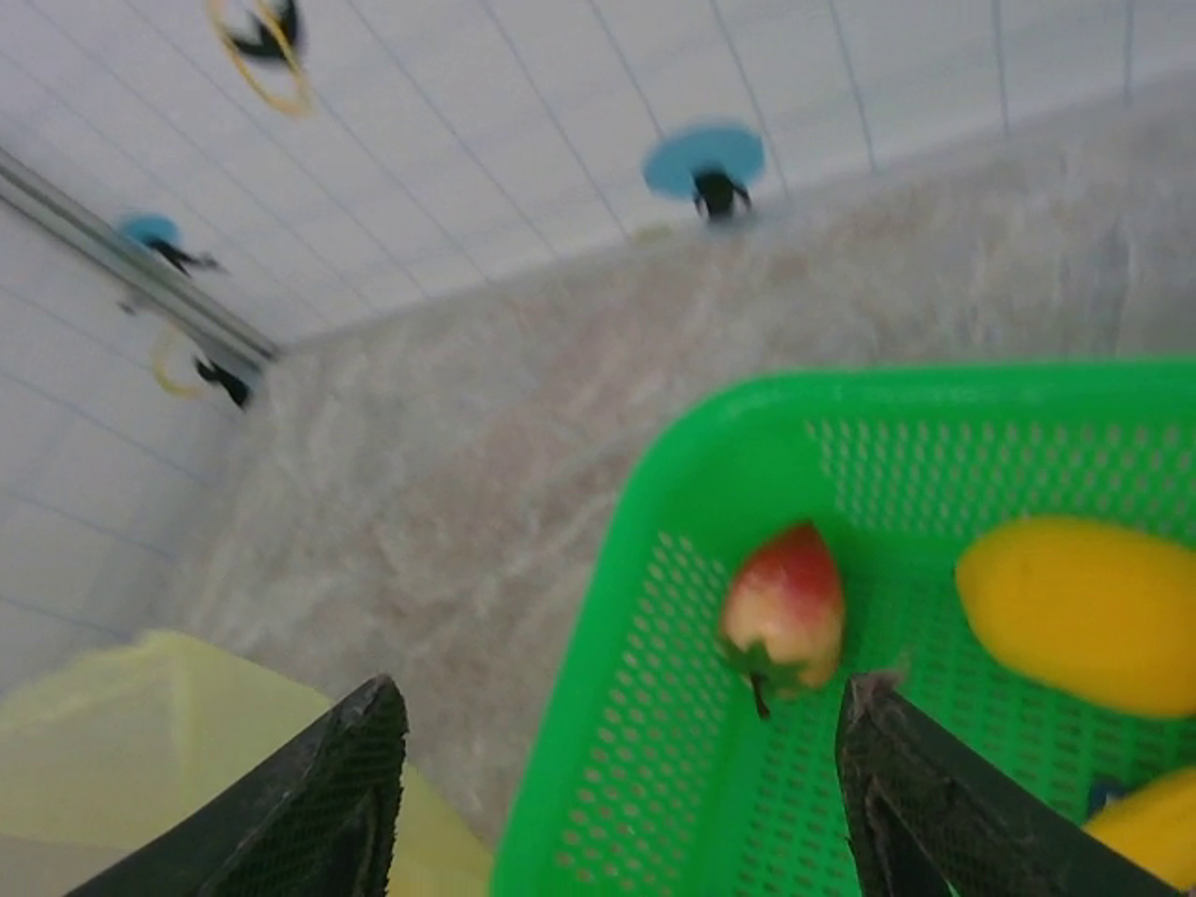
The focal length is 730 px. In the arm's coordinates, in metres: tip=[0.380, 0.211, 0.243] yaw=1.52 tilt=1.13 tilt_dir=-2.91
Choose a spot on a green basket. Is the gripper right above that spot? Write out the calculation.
Green basket: pixel (617, 561)
Spot straight below the gripper: (958, 864)
Offset right in the picture ≈ -0.085 m
Offset up in the picture ≈ 0.103 m
Picture right, in the arm's axes = (cos(yaw), sin(yaw)) = (cos(1.52), sin(1.52)) = (0.051, 0.999)
Picture up, in the arm's axes = (-sin(yaw), cos(yaw)) = (-0.999, 0.051)
Move = offset right · picture right + offset up · picture up = -0.085 · (0.051, 0.999) + 0.103 · (-0.999, 0.051) = (-0.107, -0.080) m
New position = tip + move = (0.380, 0.211) + (-0.107, -0.080) = (0.273, 0.131) m
Length of the move = √((-0.107)² + (-0.080)²) = 0.134 m
Lined up (within 0.02 m)? 0.134 ≥ 0.02, so no
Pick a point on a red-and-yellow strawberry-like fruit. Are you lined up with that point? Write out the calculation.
Red-and-yellow strawberry-like fruit: pixel (785, 602)
Spot straight below the gripper: (958, 864)
Offset right in the picture ≈ -0.030 m
Offset up in the picture ≈ 0.086 m
Picture right, in the arm's axes = (cos(yaw), sin(yaw)) = (cos(1.52), sin(1.52)) = (0.051, 0.999)
Picture up, in the arm's axes = (-sin(yaw), cos(yaw)) = (-0.999, 0.051)
Move = offset right · picture right + offset up · picture up = -0.030 · (0.051, 0.999) + 0.086 · (-0.999, 0.051) = (-0.087, -0.026) m
New position = tip + move = (0.380, 0.211) + (-0.087, -0.026) = (0.293, 0.185) m
Length of the move = √((-0.087)² + (-0.026)²) = 0.091 m
Lined up (within 0.02 m)? 0.091 ≥ 0.02, so no
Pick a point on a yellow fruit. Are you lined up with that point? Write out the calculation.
Yellow fruit: pixel (1084, 613)
Spot straight below the gripper: (958, 864)
Offset right in the picture ≈ 0.064 m
Offset up in the picture ≈ 0.062 m
Picture right, in the arm's axes = (cos(yaw), sin(yaw)) = (cos(1.52), sin(1.52)) = (0.051, 0.999)
Picture up, in the arm's axes = (-sin(yaw), cos(yaw)) = (-0.999, 0.051)
Move = offset right · picture right + offset up · picture up = 0.064 · (0.051, 0.999) + 0.062 · (-0.999, 0.051) = (-0.059, 0.067) m
New position = tip + move = (0.380, 0.211) + (-0.059, 0.067) = (0.321, 0.278) m
Length of the move = √((-0.059)² + 0.067²) = 0.089 m
Lined up (within 0.02 m)? 0.089 ≥ 0.02, so no
